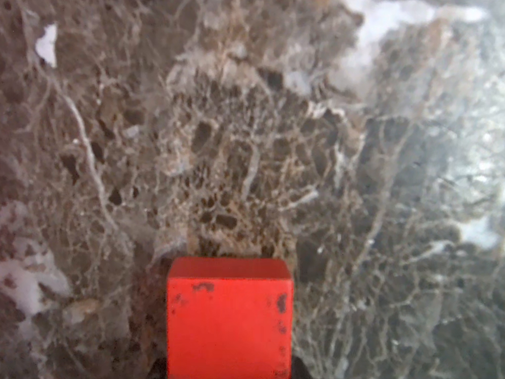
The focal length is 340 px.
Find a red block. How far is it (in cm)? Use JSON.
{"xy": [230, 298], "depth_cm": 7.8}
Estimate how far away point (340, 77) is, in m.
0.084
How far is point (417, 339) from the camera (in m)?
0.099
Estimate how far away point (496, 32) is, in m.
0.079
